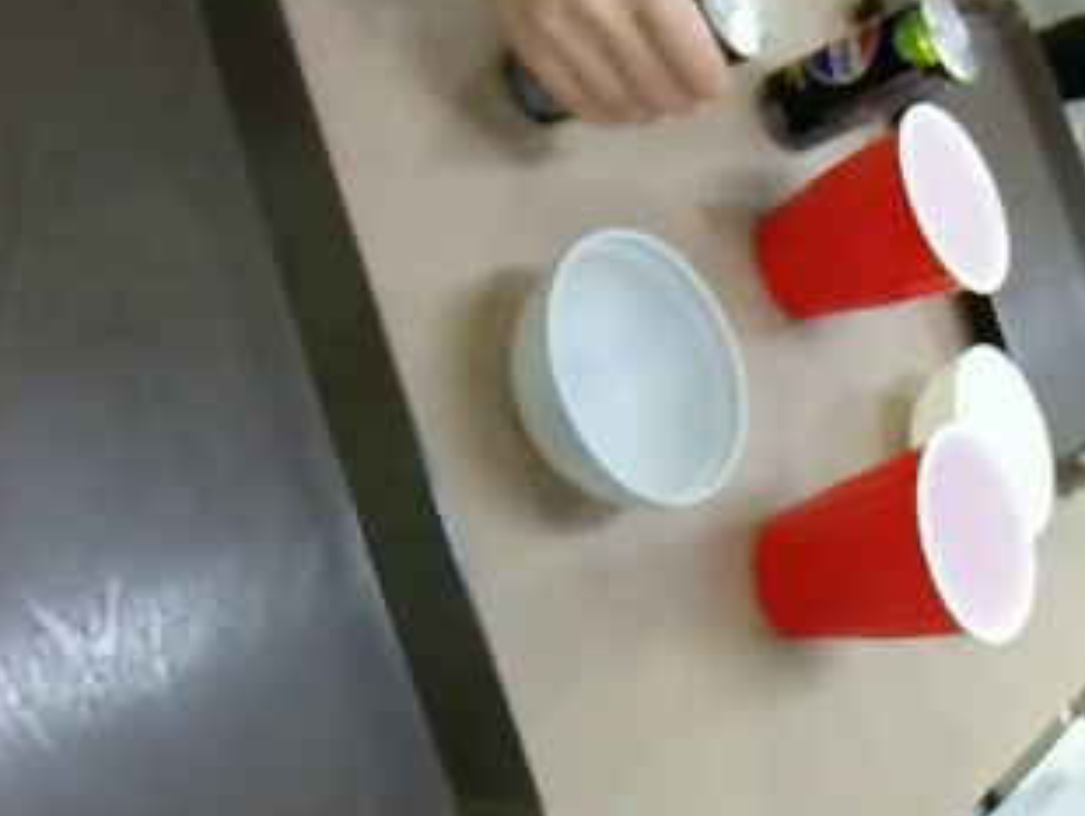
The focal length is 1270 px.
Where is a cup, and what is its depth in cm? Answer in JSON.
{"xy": [904, 222], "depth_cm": 56.9}
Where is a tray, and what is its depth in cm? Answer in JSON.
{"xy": [26, 649], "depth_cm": 36.5}
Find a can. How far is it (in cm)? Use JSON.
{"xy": [911, 47], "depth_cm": 64.3}
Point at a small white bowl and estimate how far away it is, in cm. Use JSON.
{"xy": [624, 351], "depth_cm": 55.8}
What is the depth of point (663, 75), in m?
0.506
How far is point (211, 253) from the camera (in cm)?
44.0
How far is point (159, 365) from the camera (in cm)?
41.7
